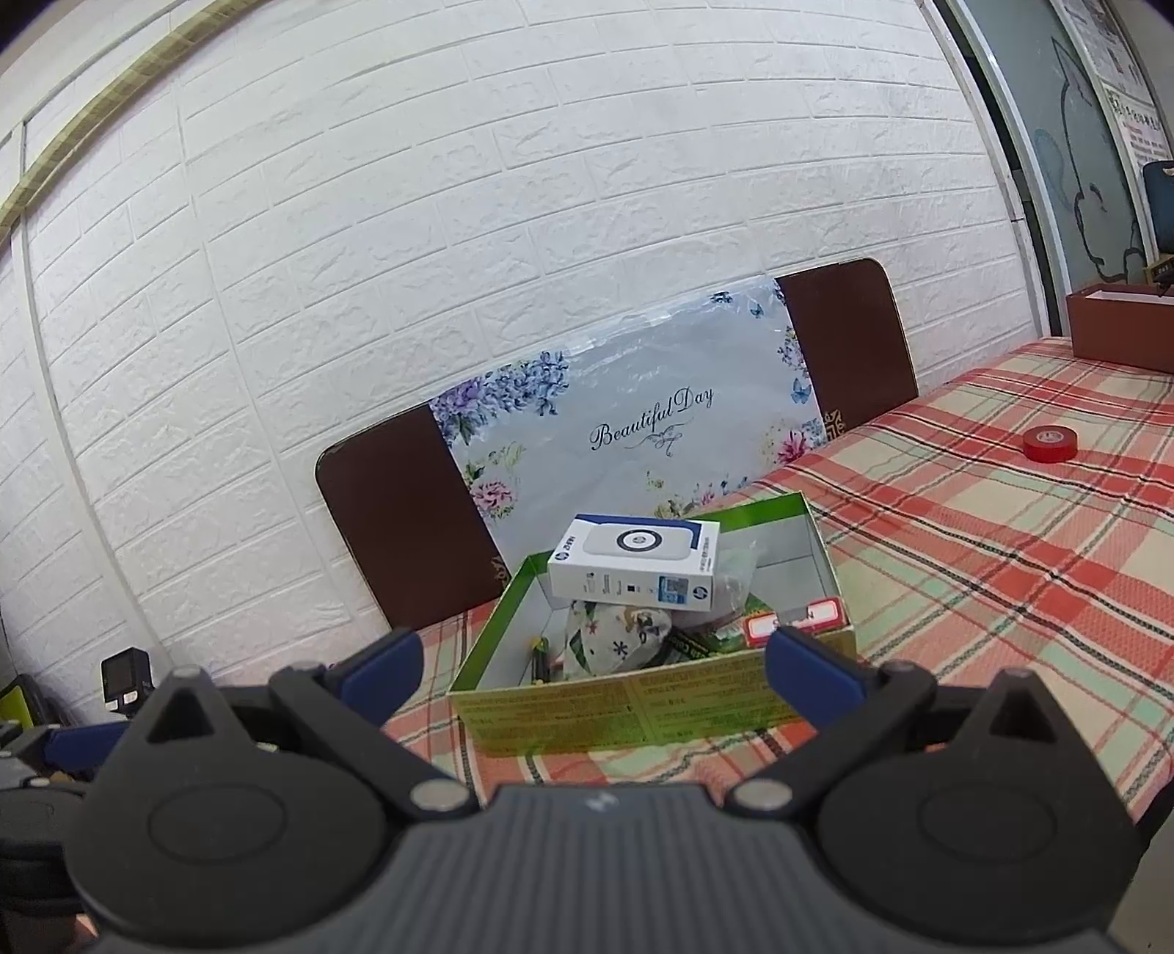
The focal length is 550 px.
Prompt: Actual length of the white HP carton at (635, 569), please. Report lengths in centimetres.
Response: 11.7 centimeters.

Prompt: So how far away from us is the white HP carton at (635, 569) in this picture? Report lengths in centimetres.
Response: 36.7 centimeters.

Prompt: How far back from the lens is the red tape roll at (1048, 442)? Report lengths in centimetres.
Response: 45.3 centimeters.

